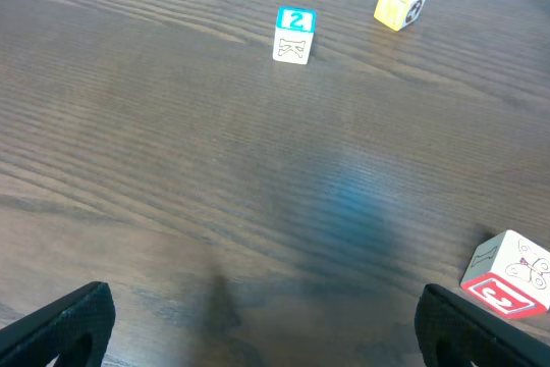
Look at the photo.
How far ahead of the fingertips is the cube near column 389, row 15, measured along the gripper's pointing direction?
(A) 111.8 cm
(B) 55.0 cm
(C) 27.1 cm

C

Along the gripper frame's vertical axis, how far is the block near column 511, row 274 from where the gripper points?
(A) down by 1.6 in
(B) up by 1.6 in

A

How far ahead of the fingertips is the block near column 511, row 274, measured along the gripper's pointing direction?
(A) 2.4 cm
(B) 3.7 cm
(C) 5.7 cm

C

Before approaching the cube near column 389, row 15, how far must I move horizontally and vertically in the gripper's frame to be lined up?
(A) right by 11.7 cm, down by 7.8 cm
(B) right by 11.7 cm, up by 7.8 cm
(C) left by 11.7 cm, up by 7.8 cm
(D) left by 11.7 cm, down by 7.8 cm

B

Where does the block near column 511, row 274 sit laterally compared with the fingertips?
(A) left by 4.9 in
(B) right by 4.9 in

B

